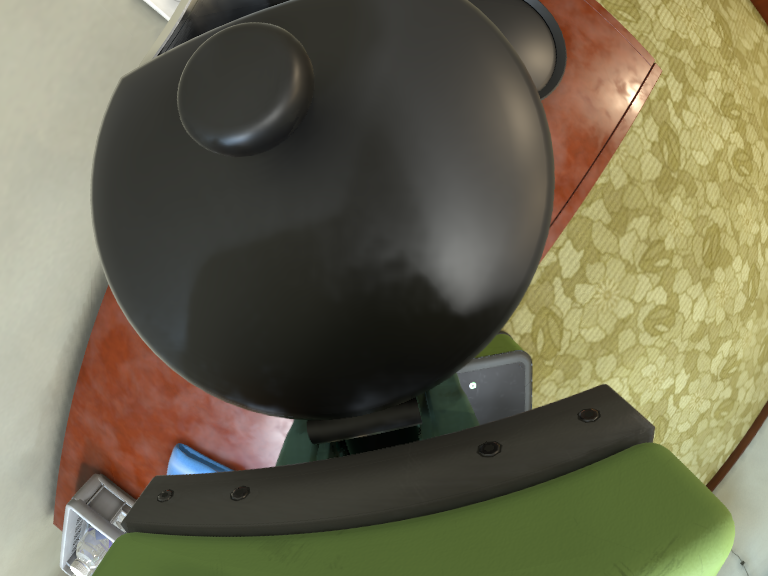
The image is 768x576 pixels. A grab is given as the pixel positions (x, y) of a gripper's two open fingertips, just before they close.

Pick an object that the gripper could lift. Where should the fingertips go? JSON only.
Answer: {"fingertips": [[164, 114], [379, 104]]}

